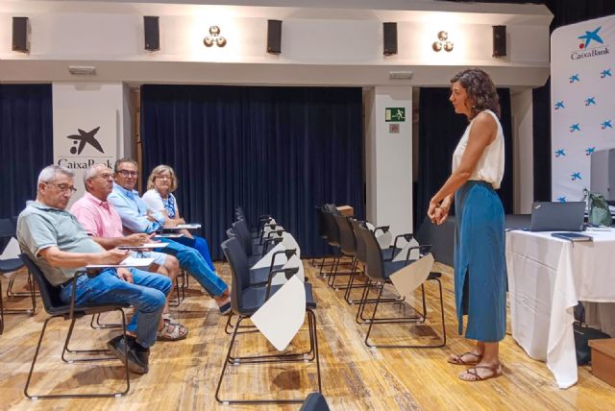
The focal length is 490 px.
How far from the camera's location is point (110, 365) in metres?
2.91

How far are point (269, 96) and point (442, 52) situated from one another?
241 cm

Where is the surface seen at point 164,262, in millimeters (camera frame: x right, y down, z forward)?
(-1017, 408, 3521)

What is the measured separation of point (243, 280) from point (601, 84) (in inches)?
203

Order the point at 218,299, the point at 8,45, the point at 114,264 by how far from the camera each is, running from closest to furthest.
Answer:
the point at 114,264 < the point at 218,299 < the point at 8,45

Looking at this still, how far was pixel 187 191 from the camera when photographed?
697 cm

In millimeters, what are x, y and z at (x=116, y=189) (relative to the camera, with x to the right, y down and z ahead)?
(-1418, -118, 3672)

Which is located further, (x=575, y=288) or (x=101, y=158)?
(x=101, y=158)

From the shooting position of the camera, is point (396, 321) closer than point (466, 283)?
No

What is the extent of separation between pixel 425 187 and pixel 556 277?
4.99m

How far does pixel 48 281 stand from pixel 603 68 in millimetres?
6078

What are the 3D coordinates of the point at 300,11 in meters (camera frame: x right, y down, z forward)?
(-0.09, -2.34, 5.94)

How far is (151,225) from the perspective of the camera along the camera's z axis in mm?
3740

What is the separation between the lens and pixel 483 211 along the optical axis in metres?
2.45

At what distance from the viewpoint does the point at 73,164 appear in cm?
628

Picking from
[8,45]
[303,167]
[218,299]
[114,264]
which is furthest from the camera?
[303,167]

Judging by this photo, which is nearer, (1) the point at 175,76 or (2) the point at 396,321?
(2) the point at 396,321

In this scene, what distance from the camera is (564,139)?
608 centimetres

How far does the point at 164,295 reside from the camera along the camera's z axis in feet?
9.38

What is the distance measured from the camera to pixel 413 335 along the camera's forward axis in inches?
133

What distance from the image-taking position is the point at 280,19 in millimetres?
6062

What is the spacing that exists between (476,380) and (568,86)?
4768mm

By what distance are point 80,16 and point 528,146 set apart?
6.30m
